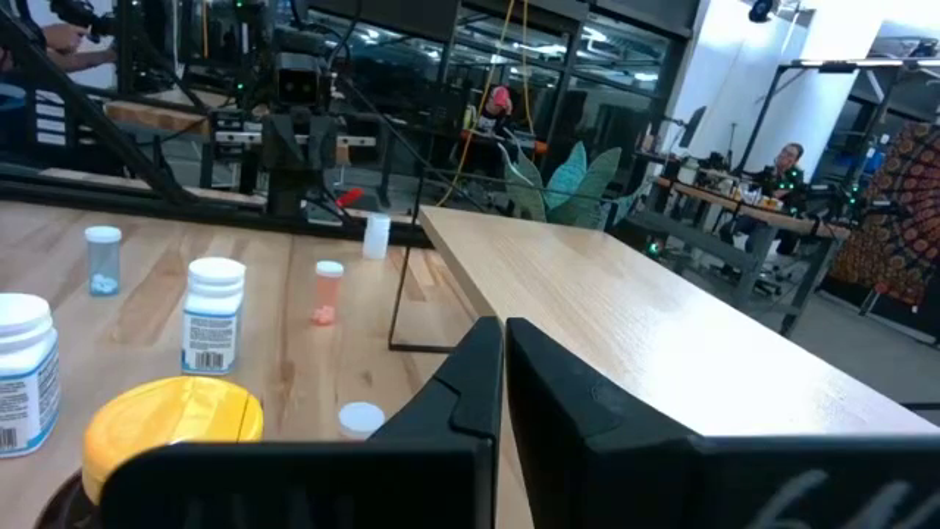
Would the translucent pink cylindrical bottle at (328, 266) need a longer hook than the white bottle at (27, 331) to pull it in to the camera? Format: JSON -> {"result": "yes"}
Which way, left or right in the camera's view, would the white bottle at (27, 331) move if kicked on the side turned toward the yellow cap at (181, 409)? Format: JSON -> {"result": "left"}
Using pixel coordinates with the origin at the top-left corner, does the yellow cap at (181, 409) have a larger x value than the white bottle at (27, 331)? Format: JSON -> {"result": "yes"}
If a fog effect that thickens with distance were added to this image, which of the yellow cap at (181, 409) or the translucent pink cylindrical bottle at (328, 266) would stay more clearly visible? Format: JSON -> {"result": "the yellow cap"}
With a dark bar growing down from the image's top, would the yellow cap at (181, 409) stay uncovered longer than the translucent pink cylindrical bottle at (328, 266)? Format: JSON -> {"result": "yes"}
